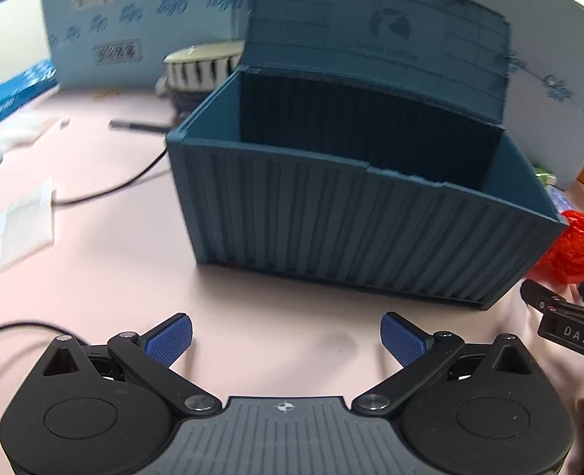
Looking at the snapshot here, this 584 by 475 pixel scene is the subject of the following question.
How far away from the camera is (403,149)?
0.215 meters

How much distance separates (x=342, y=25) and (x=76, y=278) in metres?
0.264

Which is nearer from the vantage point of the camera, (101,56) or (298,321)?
(298,321)

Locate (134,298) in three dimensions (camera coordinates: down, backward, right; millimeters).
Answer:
(38, -166, -101)

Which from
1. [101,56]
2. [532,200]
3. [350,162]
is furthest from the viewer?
[101,56]

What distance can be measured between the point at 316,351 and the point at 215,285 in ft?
0.243

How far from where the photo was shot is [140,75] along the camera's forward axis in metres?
0.380

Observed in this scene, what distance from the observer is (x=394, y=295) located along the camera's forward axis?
0.604 ft

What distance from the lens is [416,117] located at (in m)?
0.193

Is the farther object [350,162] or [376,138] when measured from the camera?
[376,138]

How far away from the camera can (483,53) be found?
15.9 centimetres

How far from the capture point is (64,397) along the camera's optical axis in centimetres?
4.7

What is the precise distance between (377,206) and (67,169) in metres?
0.315

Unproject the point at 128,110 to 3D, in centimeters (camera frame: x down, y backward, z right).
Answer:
(-18.0, -33.9, -22.7)

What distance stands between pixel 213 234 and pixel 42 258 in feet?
0.519

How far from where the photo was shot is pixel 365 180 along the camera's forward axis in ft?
0.406

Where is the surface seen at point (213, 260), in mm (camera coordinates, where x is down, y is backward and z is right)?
(15, -187, -51)

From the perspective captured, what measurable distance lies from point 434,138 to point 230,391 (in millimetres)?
222

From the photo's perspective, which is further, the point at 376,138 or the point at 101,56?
the point at 101,56

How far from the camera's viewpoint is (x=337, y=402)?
0.059 m

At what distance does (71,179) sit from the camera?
23.8cm

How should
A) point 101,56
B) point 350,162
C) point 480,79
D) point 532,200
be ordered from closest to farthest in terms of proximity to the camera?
1. point 350,162
2. point 532,200
3. point 480,79
4. point 101,56

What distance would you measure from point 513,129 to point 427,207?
1.018 feet
